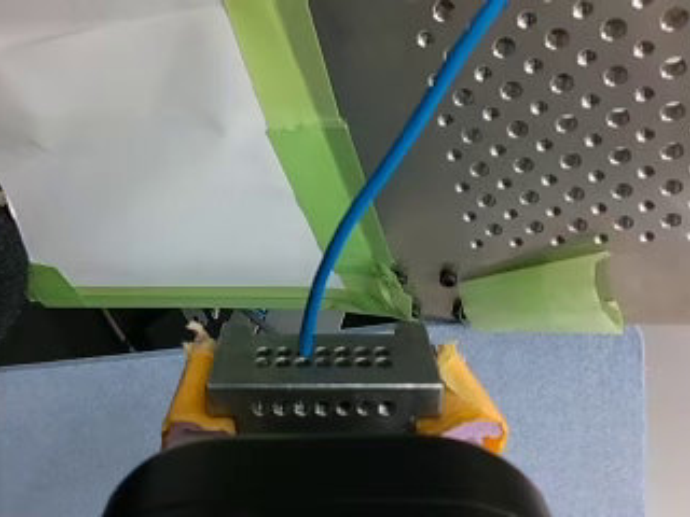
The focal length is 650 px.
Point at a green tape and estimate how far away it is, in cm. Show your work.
Pixel: (550, 296)
Opposite edges: (470, 321), (610, 292)
Span in pixels = √((610 - 470)² + (321 - 292)²) = 143 px
Actual span ≈ 7.7 cm
Distance = focal length × actual span / span in pixels = 650 × 7.7 / 143 = 35.0 cm
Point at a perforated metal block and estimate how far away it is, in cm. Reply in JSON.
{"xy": [591, 145], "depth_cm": 28.5}
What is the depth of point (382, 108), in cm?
30.1
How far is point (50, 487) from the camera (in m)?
0.621
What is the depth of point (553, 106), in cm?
27.5
